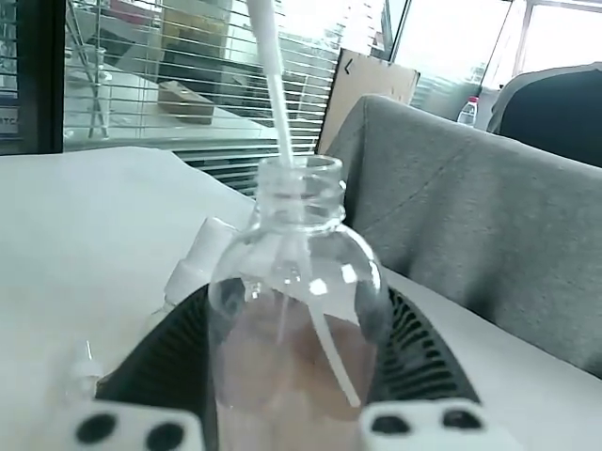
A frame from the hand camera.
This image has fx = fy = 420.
### Please report the distance between the lens and the spot at 392,276.
(a) 52.1 cm (b) 99.6 cm (c) 27.2 cm
a

### Is the spot at 528,342 in excess of 30 cm from the lens?
(a) No (b) Yes
b

### Can you tell how far the spot at 484,228 is from the camera?
(a) 45.0 cm (b) 114.3 cm (c) 71.7 cm
a

### I'm trying to tell which is farther from the camera, the spot at 388,306 or the spot at 79,198.
(a) the spot at 388,306 (b) the spot at 79,198
b

